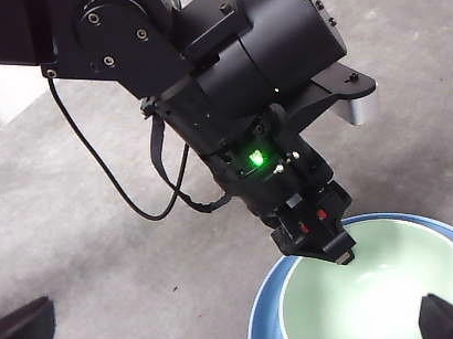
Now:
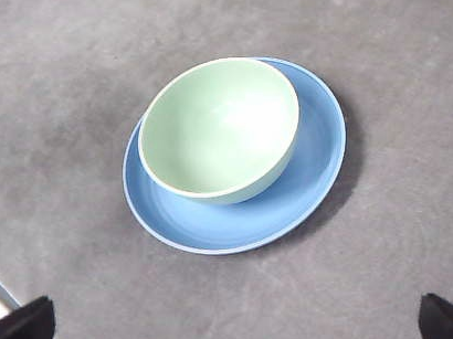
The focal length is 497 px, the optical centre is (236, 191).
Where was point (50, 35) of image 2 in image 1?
[98, 147]
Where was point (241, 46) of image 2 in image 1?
hidden
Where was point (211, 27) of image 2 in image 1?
hidden
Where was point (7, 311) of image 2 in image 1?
out of view
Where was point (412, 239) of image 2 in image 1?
out of view
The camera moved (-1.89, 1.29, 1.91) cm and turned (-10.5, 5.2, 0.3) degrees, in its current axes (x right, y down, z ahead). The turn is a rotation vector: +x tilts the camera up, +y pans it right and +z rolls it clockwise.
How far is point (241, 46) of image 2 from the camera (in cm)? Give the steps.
Match in image 1: hidden, so can't triangulate
Estimated depth: about 52.3 cm
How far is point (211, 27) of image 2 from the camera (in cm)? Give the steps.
Match in image 1: hidden, so can't triangulate
Estimated depth: about 54.8 cm
